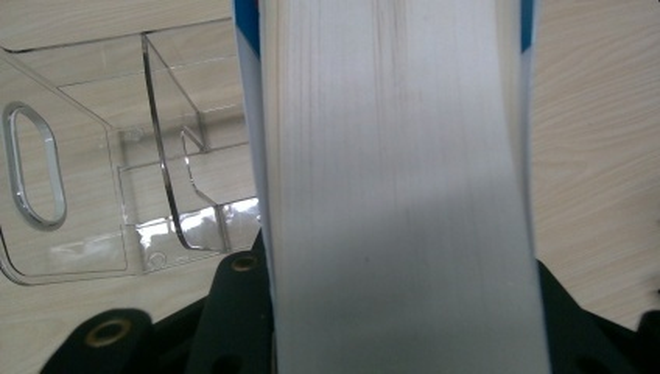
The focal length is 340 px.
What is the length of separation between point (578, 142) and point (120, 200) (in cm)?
48.4

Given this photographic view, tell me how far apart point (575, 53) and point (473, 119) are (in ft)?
1.485

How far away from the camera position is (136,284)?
30.3 cm

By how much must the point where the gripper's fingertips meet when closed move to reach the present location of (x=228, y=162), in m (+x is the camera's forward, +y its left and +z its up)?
(0.220, 0.111, 0.032)

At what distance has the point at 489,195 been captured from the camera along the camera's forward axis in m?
0.063

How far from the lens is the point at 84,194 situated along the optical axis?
1.027 ft

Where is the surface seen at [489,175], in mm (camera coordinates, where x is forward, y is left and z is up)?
(63, -30, 2)

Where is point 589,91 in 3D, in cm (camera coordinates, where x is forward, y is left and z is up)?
(39.2, -30.3, 11.3)

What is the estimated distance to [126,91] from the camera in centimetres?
33.6

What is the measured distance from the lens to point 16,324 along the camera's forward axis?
11.36 inches

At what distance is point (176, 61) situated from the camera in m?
0.252

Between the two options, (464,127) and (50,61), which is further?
(50,61)

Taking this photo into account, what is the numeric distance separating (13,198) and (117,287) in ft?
0.489

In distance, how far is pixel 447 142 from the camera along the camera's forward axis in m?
0.063

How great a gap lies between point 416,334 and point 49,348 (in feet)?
1.180

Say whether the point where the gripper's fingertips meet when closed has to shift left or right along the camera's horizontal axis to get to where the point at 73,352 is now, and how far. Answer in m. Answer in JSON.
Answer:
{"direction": "left", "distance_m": 0.054}

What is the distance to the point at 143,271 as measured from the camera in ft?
1.002

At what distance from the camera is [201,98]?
1.127ft

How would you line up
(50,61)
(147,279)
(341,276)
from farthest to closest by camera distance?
(147,279) > (50,61) > (341,276)

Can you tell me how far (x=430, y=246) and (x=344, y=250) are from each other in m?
0.016

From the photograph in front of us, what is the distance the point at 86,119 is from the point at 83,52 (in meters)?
0.136

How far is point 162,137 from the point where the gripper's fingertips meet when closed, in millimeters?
150

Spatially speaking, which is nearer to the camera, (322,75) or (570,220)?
(322,75)

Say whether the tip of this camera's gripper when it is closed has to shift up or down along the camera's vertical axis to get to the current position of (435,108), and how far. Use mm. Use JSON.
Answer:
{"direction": "up", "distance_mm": 22}

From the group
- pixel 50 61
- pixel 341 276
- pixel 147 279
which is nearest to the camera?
pixel 341 276

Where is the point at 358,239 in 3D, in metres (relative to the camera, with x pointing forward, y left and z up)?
(0.062, -0.005, -0.009)

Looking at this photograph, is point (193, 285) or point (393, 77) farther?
point (193, 285)
